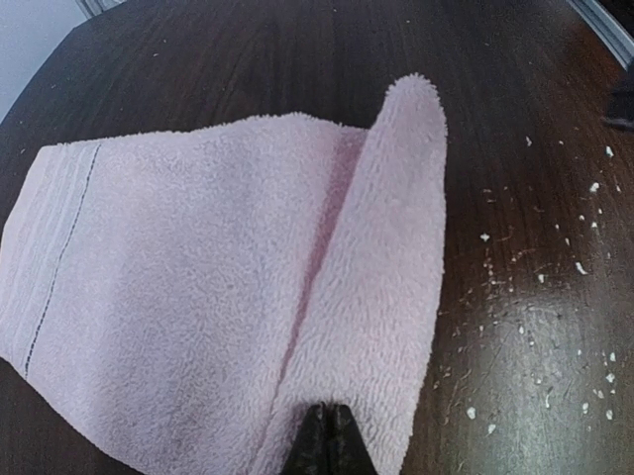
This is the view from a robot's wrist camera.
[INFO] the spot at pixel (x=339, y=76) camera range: 17.8 centimeters
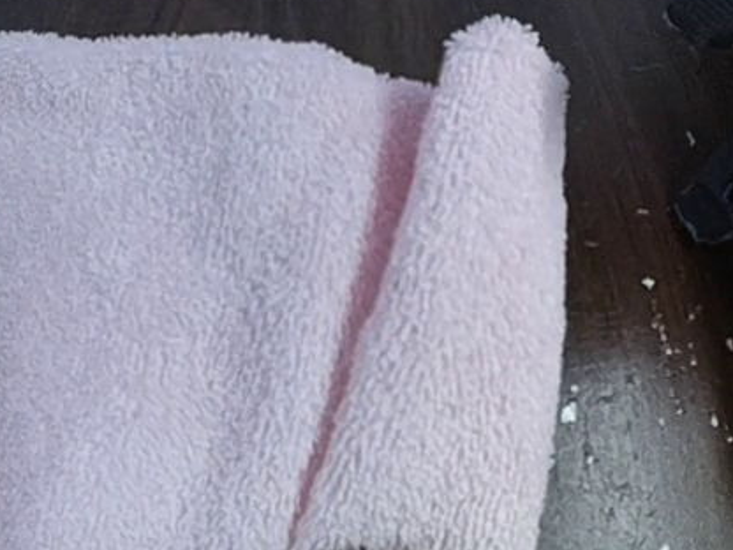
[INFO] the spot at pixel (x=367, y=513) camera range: 8.8 centimeters
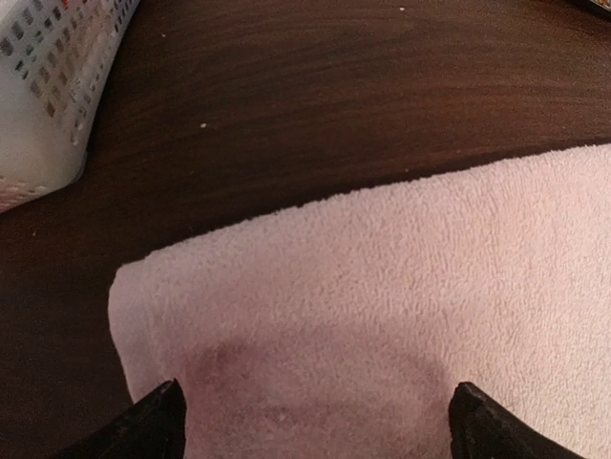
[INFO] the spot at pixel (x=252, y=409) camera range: 10.5 centimeters
